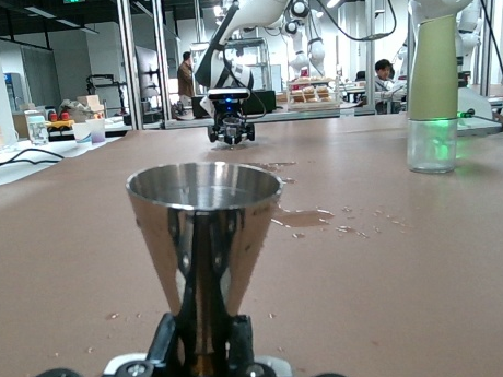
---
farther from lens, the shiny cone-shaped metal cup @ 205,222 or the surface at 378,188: the surface at 378,188
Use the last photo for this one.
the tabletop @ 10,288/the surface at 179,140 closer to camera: the tabletop @ 10,288
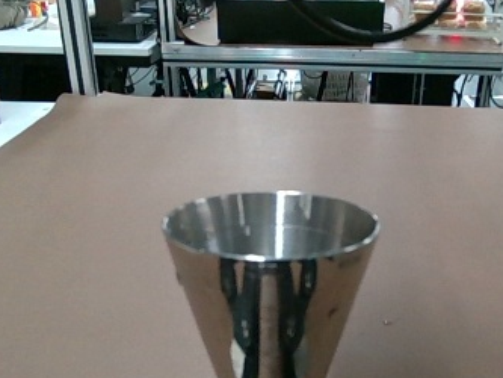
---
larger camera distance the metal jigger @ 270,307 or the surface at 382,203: the surface at 382,203
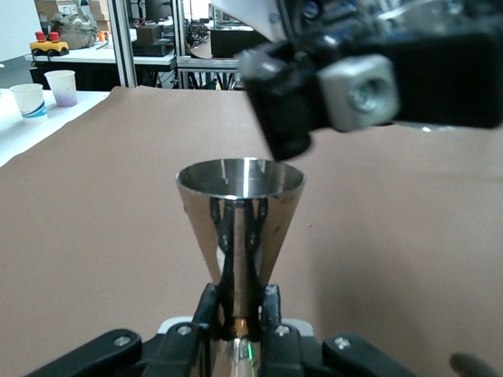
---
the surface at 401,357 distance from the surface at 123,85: 107.2 centimeters
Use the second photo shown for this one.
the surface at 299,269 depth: 10.5 centimeters
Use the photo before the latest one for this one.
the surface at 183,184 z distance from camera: 78.8 centimeters
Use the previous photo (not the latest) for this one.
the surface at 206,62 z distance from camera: 172.4 centimeters
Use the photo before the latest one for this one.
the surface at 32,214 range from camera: 71.1 centimeters
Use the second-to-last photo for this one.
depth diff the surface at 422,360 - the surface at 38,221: -24.6 centimeters
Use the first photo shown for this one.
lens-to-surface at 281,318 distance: 28.7 centimeters
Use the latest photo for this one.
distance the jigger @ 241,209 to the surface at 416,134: 81.1 centimeters
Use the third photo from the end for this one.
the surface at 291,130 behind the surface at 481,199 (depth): 92.6 centimeters
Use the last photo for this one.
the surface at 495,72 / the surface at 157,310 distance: 34.7 centimeters
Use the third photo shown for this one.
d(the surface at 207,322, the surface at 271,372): 4.5 centimeters
